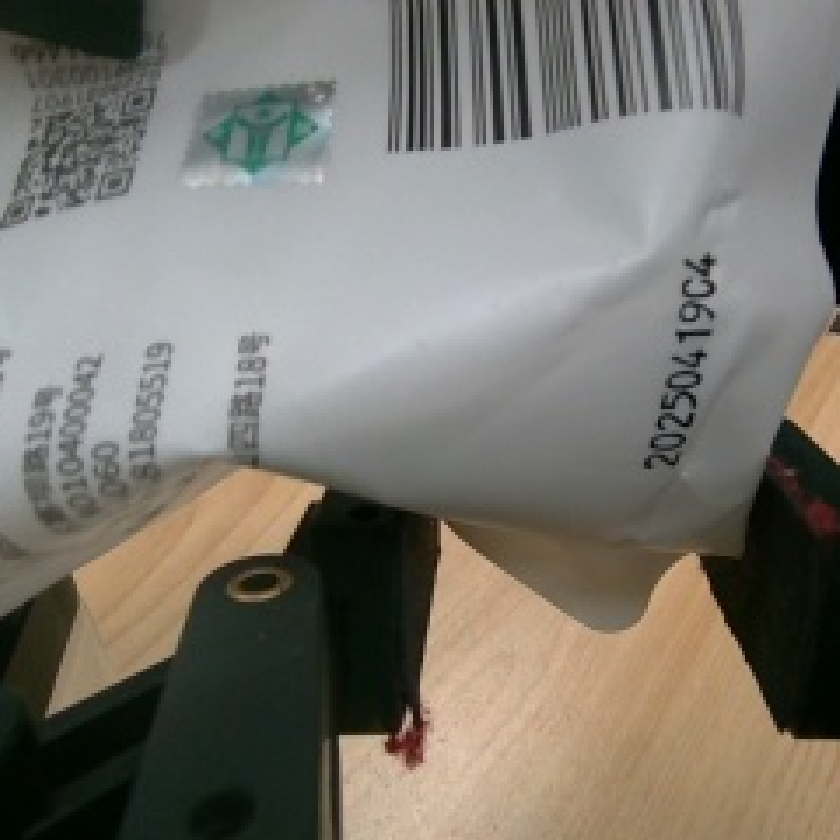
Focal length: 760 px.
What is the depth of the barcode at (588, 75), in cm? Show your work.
Physical size ≈ 2.6 cm
Edges: (393, 75), (743, 75)
Size in the image = 743 − 393 = 350 px
Depth = focal length × physical size / size in the image = 760 × 2.6 / 350 = 5.6 cm
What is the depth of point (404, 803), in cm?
17.0
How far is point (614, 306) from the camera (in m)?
0.055
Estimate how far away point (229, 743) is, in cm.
4.7
